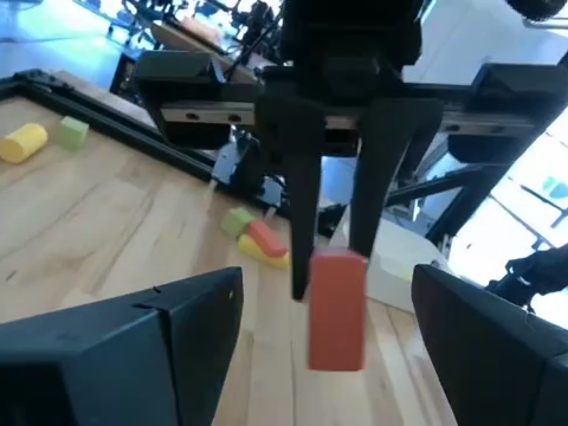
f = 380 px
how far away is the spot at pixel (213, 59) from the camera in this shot ~16.2 centimetres
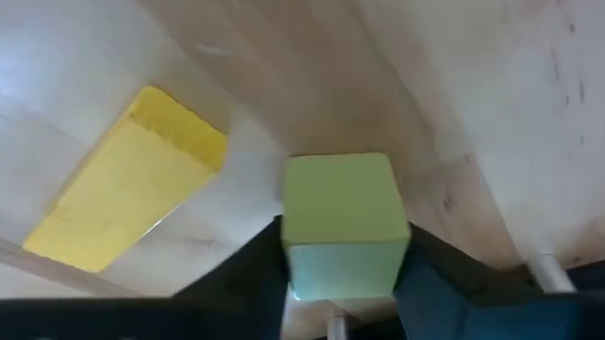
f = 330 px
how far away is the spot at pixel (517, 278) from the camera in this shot ~15.9 centimetres
